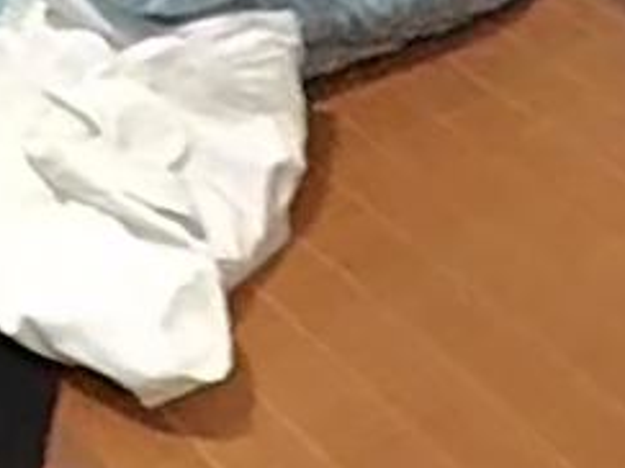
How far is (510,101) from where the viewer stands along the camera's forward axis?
5.032 feet

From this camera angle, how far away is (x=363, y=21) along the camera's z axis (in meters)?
1.466

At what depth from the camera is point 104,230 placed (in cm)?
123.4

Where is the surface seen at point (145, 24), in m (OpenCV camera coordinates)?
(-0.137, -0.173, 1.344)

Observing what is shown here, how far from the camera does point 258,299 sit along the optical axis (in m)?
1.283

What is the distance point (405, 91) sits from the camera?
1530 millimetres

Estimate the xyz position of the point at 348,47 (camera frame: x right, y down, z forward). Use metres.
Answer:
(0.032, -0.169, 1.492)

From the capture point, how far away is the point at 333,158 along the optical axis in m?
1.438

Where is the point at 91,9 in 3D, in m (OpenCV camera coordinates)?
(-0.182, -0.187, 1.342)

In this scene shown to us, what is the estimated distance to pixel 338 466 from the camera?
1170 millimetres

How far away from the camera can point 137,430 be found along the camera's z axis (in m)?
1.176

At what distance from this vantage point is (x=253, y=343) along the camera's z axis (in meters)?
1.238
